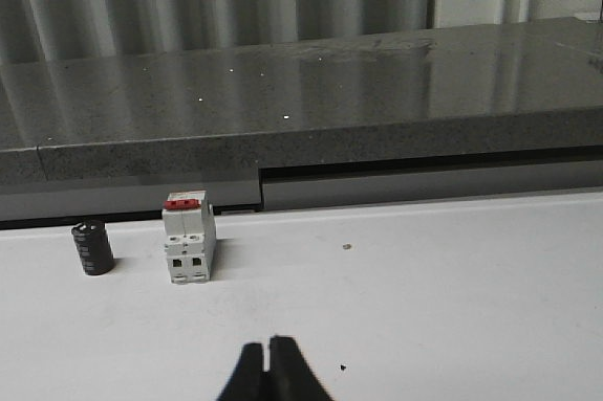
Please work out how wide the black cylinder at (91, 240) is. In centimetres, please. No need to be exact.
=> Roughly 3 centimetres.
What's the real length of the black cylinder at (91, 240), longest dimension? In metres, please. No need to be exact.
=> It comes to about 0.05 metres.
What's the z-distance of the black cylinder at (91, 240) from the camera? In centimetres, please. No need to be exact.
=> It's about 48 centimetres away.
